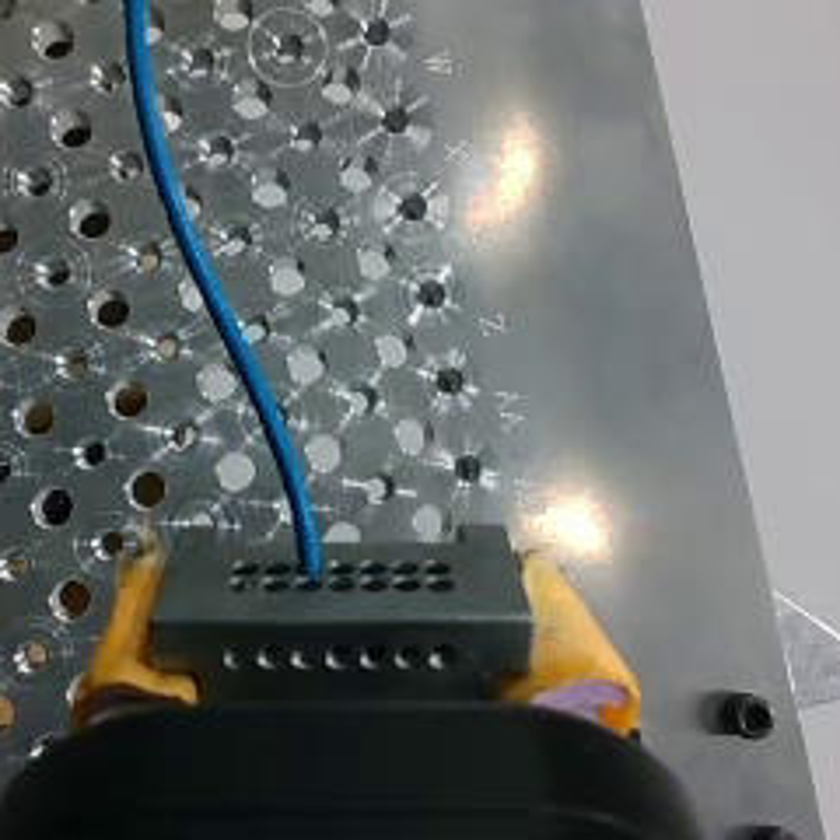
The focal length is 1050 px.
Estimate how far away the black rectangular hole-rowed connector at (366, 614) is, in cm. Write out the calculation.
Physical span ≈ 3.7 cm
Opposite edges: (151, 620), (525, 611)
Apparent span = sqrt((525 - 151)^2 + (620 - 611)^2) = 374 px
Distance = focal length * physical span / apparent span = 1050 * 3.7 / 374 = 10.4 cm
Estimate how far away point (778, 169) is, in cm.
25.2
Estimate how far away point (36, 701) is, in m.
0.223
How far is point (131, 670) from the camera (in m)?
0.105
